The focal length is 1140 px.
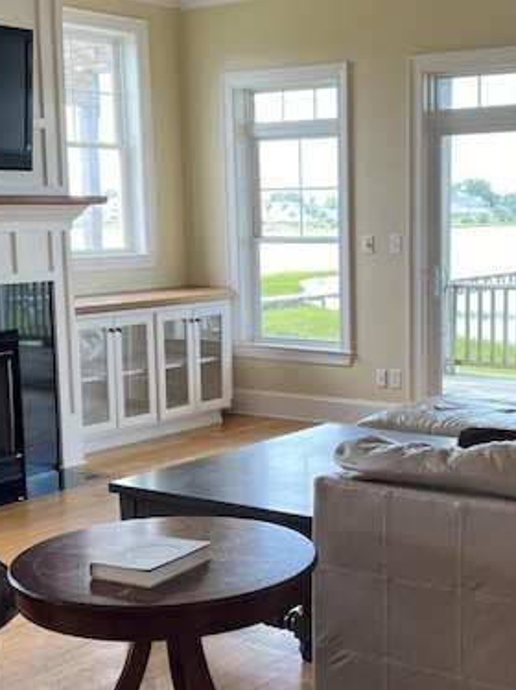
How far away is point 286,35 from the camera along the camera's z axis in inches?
292

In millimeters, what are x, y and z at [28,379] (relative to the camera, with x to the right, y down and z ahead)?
(-1194, 184, 6084)

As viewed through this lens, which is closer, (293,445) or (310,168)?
(293,445)

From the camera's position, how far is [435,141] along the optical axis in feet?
22.5

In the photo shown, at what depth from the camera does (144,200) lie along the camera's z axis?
7.74 metres

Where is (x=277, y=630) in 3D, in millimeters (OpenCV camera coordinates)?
(66, 959, 3789)

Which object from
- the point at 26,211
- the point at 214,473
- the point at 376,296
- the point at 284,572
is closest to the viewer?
the point at 284,572

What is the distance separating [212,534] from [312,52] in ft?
17.1

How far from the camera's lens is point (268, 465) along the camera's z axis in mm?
4039

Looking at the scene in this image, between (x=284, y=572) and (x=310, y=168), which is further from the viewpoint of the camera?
(x=310, y=168)

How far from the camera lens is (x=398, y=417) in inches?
160

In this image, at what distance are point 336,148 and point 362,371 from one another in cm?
144

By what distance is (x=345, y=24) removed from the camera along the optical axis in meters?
7.14

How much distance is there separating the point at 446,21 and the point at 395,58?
1.32 ft

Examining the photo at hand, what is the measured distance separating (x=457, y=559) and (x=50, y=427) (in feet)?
13.2

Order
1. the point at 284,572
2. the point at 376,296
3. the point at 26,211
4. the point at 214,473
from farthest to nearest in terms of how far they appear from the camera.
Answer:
the point at 376,296, the point at 26,211, the point at 214,473, the point at 284,572

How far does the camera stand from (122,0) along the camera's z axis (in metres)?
7.50

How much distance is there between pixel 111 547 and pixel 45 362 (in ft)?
12.2

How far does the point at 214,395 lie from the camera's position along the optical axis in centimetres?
755

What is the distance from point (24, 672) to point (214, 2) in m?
5.35

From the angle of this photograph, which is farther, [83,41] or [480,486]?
[83,41]

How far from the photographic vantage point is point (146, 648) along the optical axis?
95.7 inches

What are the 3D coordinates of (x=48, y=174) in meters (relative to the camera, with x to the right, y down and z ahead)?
(-1.12, -0.91, 6.31)
